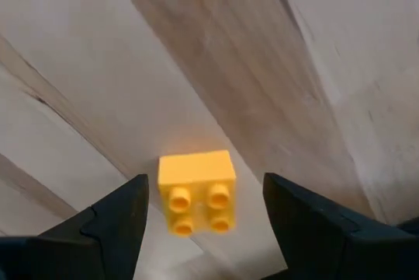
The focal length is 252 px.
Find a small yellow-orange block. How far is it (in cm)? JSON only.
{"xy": [196, 193], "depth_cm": 10.3}
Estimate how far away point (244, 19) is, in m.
0.089
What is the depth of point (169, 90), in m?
0.103
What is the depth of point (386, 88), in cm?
10.6
